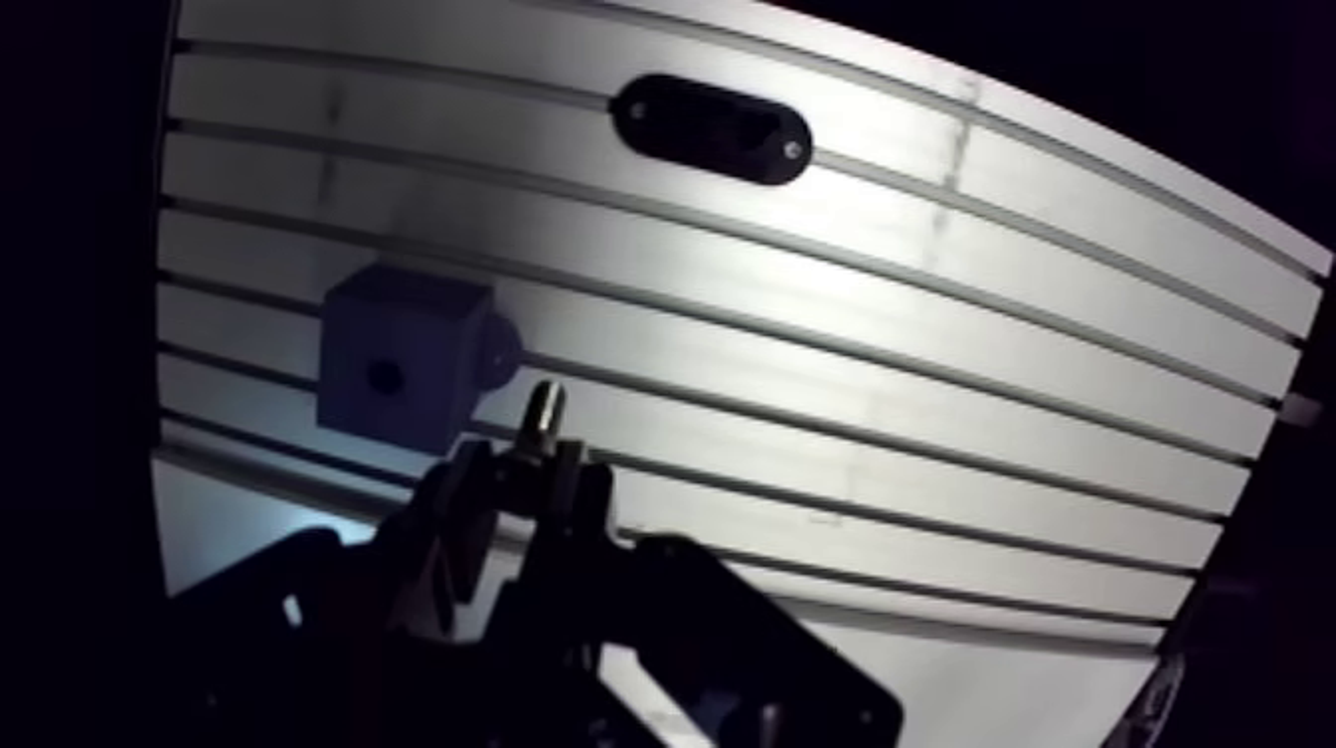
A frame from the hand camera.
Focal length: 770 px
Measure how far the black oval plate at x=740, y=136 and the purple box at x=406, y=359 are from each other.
About 8.0 inches.

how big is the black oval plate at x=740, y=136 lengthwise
Maybe 4.2 inches.

